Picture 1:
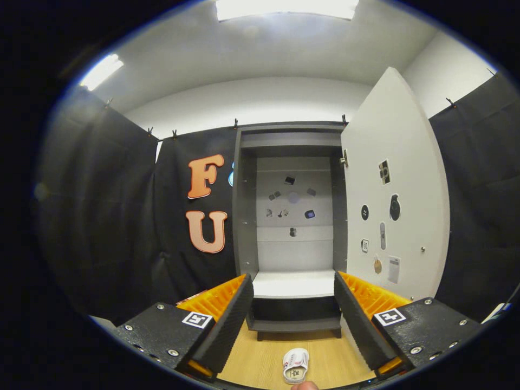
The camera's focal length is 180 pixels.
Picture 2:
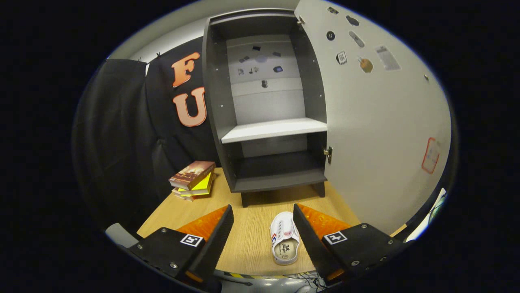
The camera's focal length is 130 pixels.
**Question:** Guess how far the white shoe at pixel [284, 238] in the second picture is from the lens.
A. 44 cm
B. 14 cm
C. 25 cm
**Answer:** C

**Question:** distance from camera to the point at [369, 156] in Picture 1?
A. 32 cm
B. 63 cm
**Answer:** A

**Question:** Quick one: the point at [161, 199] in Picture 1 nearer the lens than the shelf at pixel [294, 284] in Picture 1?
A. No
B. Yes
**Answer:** A

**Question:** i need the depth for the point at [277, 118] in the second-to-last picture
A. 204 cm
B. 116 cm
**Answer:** B

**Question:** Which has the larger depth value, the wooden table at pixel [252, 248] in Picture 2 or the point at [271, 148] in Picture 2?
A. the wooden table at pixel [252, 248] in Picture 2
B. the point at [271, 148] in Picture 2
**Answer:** B

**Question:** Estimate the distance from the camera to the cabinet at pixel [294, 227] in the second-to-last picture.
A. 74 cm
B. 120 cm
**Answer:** A

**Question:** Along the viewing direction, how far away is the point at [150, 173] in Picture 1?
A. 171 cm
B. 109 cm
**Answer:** B

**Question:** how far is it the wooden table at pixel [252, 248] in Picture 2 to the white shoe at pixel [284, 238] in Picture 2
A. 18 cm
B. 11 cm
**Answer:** B

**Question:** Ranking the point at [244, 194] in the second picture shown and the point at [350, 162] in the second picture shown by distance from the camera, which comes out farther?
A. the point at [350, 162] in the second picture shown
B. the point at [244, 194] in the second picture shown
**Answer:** B

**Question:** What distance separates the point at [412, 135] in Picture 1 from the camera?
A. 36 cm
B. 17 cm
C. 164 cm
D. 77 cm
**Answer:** B

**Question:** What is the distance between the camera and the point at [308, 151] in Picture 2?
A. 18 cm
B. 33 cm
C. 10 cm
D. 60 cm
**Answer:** D

